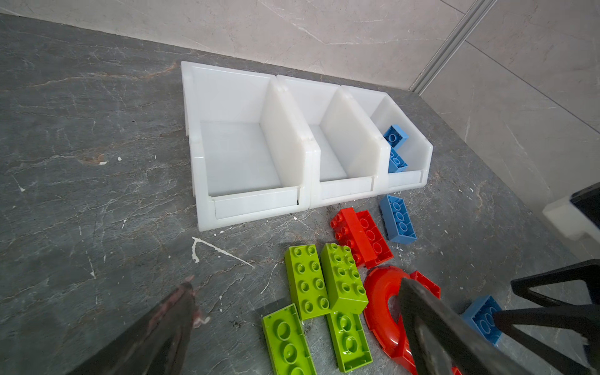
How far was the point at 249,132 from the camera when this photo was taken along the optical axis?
326mm

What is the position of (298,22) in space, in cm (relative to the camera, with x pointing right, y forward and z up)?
(-0.2, 47.8, 33.2)

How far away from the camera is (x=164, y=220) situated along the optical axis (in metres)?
0.214

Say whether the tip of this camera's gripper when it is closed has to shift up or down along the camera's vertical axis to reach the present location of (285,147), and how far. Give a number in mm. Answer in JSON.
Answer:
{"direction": "up", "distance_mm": 88}

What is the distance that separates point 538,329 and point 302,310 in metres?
0.371

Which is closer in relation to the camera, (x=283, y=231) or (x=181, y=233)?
(x=181, y=233)

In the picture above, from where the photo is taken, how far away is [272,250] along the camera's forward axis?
0.770 feet

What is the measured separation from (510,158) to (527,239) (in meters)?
0.270

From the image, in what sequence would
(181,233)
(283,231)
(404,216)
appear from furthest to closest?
(404,216), (283,231), (181,233)

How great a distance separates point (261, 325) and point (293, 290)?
4.0 centimetres

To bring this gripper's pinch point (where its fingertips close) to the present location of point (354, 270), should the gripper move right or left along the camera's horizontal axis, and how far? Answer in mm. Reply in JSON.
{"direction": "right", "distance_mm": 59}

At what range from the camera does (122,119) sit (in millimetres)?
265

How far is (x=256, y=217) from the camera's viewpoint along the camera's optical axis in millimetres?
220

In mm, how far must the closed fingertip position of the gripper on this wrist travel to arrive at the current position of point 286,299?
133

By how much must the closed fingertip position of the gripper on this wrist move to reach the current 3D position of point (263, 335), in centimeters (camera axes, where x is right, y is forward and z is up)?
(-3.1, 9.3, -8.0)

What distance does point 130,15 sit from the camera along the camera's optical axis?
36.9cm

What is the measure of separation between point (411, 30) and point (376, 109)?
363mm

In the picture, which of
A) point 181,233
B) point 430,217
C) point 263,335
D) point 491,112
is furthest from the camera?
point 491,112

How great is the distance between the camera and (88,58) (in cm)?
30.3

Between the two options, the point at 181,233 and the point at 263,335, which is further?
the point at 181,233

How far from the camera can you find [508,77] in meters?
0.590

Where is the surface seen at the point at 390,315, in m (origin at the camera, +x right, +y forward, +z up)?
(0.097, 0.223, -0.137)

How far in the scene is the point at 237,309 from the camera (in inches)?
7.53

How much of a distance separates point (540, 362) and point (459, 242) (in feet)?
0.502

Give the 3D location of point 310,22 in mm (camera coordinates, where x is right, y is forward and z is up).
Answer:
(25, 488, 338)

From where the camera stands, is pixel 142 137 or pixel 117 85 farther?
pixel 117 85

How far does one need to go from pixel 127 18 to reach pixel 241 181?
36.7cm
